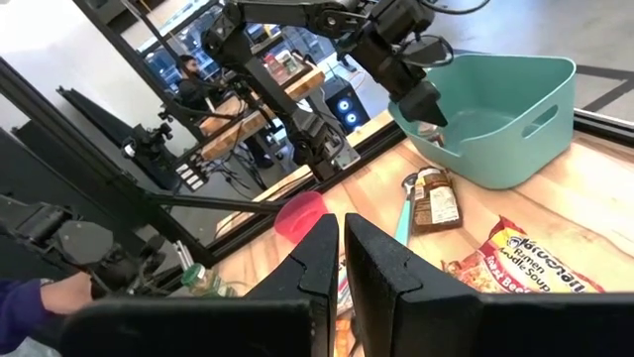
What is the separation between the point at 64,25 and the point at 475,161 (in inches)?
163.67

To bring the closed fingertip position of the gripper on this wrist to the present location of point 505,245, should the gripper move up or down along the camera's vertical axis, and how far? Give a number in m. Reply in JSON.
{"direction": "down", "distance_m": 0.060}

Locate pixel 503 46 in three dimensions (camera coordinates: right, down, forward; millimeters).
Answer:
(1506, -1050, 2567)

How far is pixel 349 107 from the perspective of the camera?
237.1cm

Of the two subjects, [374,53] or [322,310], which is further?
[374,53]

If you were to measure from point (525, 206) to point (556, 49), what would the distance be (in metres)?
2.35

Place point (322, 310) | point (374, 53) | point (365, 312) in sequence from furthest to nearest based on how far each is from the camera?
point (374, 53), point (365, 312), point (322, 310)

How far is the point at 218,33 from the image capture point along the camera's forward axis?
57.8cm

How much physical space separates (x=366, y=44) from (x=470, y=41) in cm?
302.3

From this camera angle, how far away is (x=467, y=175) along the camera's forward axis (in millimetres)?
505

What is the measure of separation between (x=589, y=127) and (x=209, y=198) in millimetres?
691

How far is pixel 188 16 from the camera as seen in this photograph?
3643mm

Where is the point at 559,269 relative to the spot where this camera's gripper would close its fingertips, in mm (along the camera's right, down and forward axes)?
(232, 73, 209)

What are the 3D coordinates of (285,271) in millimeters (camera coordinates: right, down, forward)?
(-6, 20, 67)

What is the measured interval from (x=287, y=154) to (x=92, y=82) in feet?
8.45

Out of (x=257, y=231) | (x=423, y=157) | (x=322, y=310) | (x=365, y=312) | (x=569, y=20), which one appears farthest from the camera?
(x=569, y=20)

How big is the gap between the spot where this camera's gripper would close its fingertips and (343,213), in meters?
0.55

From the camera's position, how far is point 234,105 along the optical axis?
1920 mm

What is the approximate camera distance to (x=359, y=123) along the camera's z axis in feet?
8.02

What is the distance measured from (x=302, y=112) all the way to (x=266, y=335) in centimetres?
66.9

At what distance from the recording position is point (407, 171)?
64.1 centimetres

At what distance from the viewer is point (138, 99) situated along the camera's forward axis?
3560 millimetres

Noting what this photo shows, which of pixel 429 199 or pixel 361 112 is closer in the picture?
pixel 429 199

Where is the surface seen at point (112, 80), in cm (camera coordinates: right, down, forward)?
(-219.9, -103.6, 344.7)

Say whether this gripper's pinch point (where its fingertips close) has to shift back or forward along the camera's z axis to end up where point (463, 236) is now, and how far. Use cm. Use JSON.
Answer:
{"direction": "forward", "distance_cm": 34.9}

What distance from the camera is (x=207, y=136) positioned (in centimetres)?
180.5

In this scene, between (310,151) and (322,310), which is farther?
(310,151)
